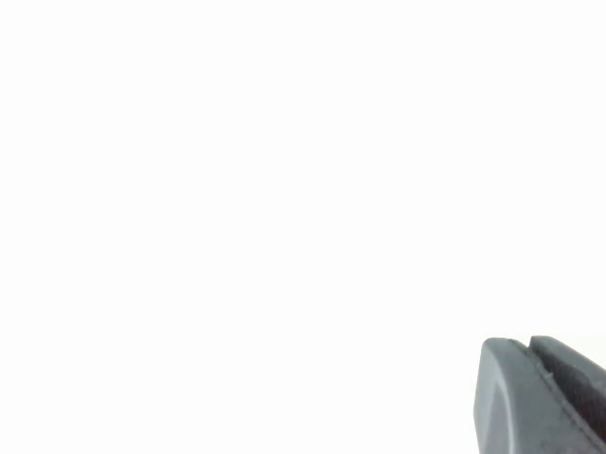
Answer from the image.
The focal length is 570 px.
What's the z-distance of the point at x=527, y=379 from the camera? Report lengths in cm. The point at x=527, y=379 sits about 9.2 cm away.
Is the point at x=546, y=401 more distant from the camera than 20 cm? No.
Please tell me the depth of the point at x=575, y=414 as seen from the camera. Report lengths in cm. That's 8.2 cm.
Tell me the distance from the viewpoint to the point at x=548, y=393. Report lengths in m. The camera is 0.087 m from the point at x=548, y=393.
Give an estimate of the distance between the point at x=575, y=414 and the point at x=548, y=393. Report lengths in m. Roughly 0.006 m in a straight line.
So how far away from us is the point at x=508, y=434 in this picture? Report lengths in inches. I'd say 3.3 in.
